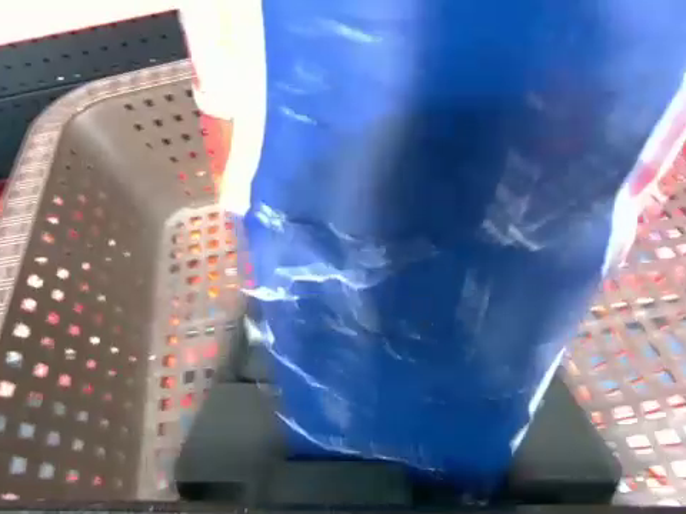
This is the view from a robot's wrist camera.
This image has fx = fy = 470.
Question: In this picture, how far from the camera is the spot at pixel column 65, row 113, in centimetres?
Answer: 24.6 cm.

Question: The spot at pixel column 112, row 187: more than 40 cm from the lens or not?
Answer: No.

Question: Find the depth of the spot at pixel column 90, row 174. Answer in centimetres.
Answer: 24.9 cm.

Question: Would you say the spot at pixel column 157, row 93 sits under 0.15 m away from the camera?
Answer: No.

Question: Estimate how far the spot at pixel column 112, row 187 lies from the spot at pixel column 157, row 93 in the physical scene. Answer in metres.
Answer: 0.060 m.

